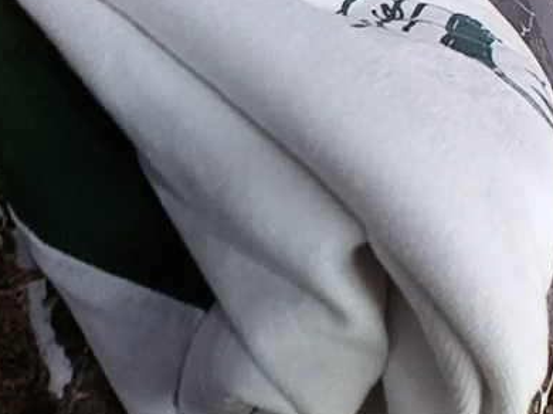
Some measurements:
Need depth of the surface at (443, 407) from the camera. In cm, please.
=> 6.3 centimeters.
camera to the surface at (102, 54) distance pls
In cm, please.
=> 6.7 centimeters.
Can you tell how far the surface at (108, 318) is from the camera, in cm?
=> 8.9 centimeters.
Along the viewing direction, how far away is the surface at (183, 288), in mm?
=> 92 millimeters.
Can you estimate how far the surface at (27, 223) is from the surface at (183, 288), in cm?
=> 3.4 centimeters.
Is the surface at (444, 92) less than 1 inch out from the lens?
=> No.
